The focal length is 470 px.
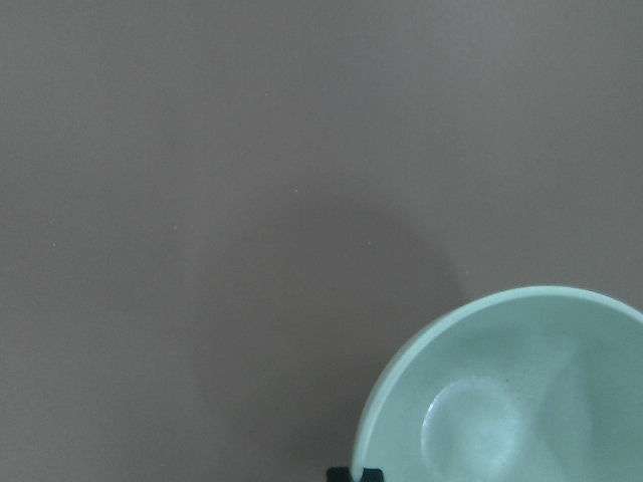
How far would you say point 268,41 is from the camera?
0.230 meters

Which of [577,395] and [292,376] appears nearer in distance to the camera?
[577,395]

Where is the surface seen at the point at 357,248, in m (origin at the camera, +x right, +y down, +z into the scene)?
(0.018, 0.002, 0.236)

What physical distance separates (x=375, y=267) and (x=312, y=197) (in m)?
0.048

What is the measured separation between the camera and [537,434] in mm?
203

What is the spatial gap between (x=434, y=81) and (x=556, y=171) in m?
0.082

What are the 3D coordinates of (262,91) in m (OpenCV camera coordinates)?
(-0.029, -0.075, 0.230)

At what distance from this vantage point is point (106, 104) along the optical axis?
0.220 meters

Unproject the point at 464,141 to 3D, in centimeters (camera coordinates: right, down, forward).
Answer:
(7.4, -5.4, 24.4)

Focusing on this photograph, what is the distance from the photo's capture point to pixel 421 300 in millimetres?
240

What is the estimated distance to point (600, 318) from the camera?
0.188 meters

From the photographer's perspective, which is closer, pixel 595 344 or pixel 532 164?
pixel 595 344

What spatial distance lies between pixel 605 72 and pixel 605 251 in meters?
0.098

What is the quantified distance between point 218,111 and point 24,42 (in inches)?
3.67

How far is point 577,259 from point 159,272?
0.715 feet

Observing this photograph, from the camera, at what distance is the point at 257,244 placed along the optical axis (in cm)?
22.9

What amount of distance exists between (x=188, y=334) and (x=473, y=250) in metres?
0.150

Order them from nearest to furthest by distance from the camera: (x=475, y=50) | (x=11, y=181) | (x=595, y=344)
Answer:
1. (x=595, y=344)
2. (x=11, y=181)
3. (x=475, y=50)

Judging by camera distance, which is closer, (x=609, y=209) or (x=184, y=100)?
(x=184, y=100)

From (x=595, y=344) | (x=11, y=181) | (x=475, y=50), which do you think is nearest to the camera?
(x=595, y=344)

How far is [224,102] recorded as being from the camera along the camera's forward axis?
0.746 feet

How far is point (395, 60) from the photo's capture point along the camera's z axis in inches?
9.41

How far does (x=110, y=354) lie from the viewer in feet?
0.720
